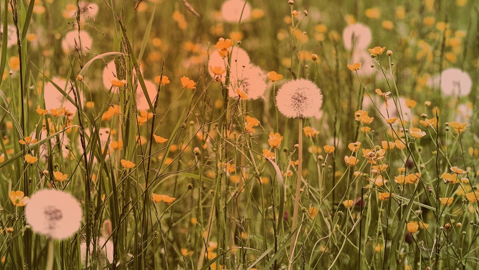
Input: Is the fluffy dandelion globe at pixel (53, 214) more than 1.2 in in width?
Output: Yep.
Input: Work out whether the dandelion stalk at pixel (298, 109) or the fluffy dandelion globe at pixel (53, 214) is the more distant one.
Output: The dandelion stalk.
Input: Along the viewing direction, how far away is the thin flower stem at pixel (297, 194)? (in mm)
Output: 694 mm.
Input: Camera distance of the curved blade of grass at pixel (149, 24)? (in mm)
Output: 707 mm.
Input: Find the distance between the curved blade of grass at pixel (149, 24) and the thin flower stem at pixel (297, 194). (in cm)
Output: 20.4 cm.
